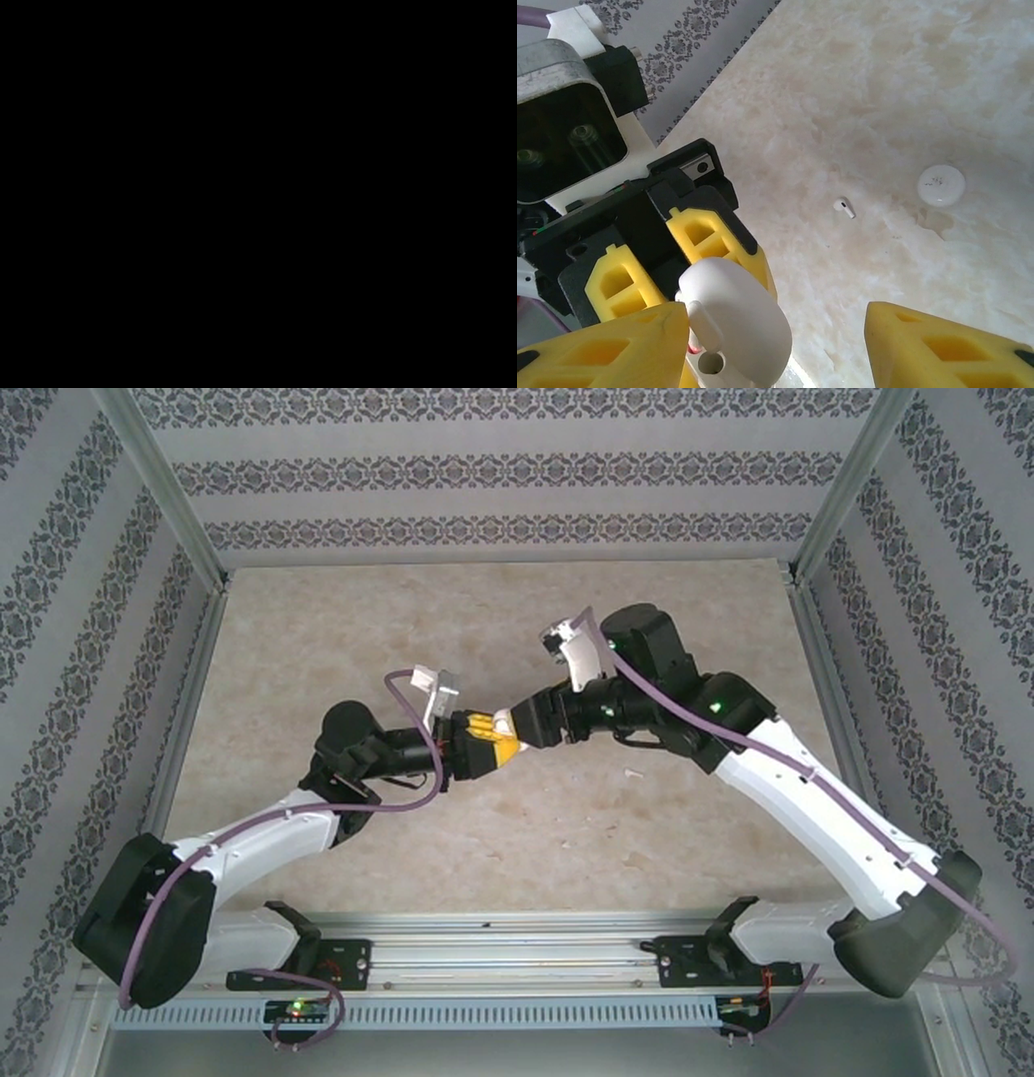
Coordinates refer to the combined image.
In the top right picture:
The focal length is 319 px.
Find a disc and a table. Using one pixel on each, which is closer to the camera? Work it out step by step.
Disc: at (941, 185), depth ≈ 34.8 cm
Table: at (905, 81), depth ≈ 44.4 cm
Depths: 34.8 < 44.4
Closer to the camera: disc
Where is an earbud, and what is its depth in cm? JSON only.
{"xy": [844, 207], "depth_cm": 40.7}
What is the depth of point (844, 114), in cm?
47.3
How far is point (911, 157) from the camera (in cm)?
39.8
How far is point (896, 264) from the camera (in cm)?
36.0
